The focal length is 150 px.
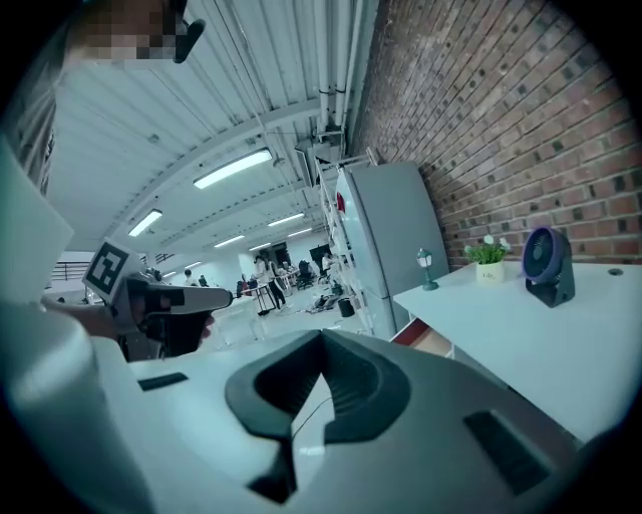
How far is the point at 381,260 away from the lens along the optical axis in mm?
854

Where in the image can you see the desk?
(532, 332)

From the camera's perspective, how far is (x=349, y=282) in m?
1.769

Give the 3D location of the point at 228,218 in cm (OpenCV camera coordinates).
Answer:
(-238.4, -98.8, 354.8)

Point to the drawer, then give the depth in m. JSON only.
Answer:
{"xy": [428, 340], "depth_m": 0.563}

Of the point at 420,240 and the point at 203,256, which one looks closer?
the point at 420,240

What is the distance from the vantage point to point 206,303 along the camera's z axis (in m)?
0.155

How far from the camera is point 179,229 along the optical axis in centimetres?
330.6

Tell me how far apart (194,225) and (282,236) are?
2535mm

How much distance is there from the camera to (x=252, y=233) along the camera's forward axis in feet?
13.060

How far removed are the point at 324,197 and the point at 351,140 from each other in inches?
37.79

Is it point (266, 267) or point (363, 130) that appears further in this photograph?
point (266, 267)

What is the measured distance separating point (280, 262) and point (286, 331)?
2.049 metres

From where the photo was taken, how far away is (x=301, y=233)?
4088 mm

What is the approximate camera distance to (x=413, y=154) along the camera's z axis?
2.925ft

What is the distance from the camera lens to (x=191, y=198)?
240.4 centimetres

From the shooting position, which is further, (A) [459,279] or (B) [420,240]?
(B) [420,240]

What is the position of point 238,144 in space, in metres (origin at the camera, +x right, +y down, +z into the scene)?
(-1.159, -1.598, 1.717)

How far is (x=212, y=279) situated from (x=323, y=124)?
15.417 ft
